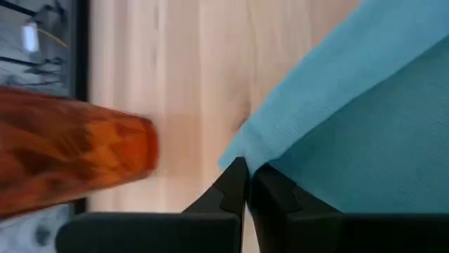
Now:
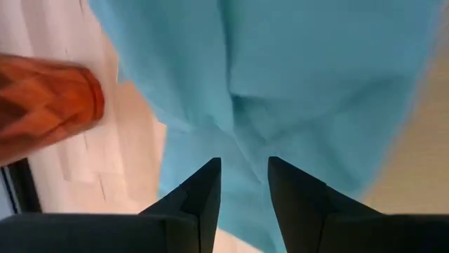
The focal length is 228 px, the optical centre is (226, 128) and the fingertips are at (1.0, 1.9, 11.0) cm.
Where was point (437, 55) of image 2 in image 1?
out of view
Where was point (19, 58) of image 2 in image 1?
[95, 106]
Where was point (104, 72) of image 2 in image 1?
[163, 124]
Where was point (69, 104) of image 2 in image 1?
[128, 149]
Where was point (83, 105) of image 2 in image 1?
[139, 153]
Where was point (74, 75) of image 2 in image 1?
[137, 123]
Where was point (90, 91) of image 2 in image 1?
[146, 140]
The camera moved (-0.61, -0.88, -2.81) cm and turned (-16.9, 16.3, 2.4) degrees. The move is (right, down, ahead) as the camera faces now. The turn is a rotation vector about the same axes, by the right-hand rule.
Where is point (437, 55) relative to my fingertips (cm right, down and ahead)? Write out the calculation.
In image 1: out of view, so can't triangulate
Estimated depth ≈ 13.0 cm
Right of the camera ≈ 12.2 cm
Down from the camera ≈ -4.2 cm
Offset = (right, down, depth) - fingertips = (12.2, -4.2, 13.0) - (1.0, 1.9, 11.0) = (11.2, -6.1, 2.0) cm
Between the fingers? no
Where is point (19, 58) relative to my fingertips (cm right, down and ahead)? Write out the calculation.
In image 1: (95, 106)
Lens distortion: small
Corrected for the turn = (95, 106) rotated by (16.9, -16.3, -2.4) degrees = (-33, 27)
Shift in x = -33 - 19 = -52 px
Pixels from centre = -33 - 226 = -259 px
Depth = (focal length × move right - pixels from centre × move ahead) / shift = (228 × (-0.61) - (-259) × (-2.81)) / (-52) = (-139.08 - 727.79) / (-52) = -866.87 / (-52) = 16.7 cm
Right of the camera ≈ -15.3 cm
Down from the camera ≈ -5.2 cm
Offset = (right, down, depth) - fingertips = (-15.3, -5.2, 16.7) - (1.0, 1.9, 11.0) = (-16.3, -7.1, 5.7) cm
Between the fingers? no
